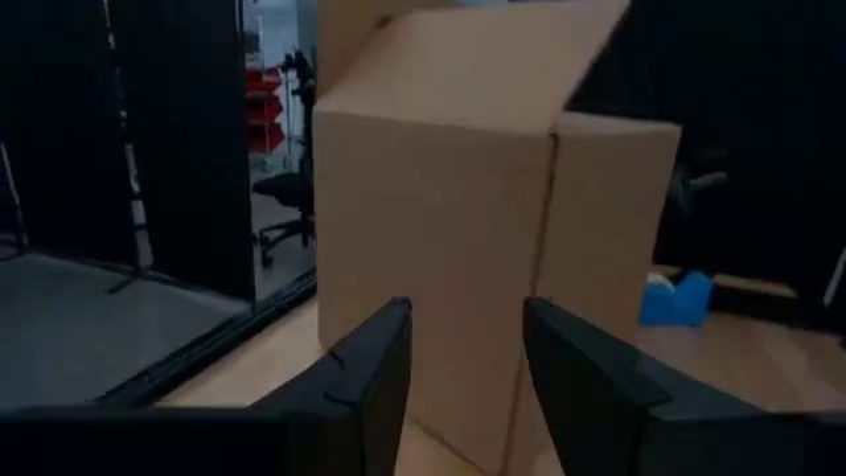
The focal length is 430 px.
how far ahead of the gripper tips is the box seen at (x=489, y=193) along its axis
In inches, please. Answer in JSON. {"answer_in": 6.1}
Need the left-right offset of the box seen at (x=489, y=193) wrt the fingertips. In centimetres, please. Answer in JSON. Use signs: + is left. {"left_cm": -2.7}
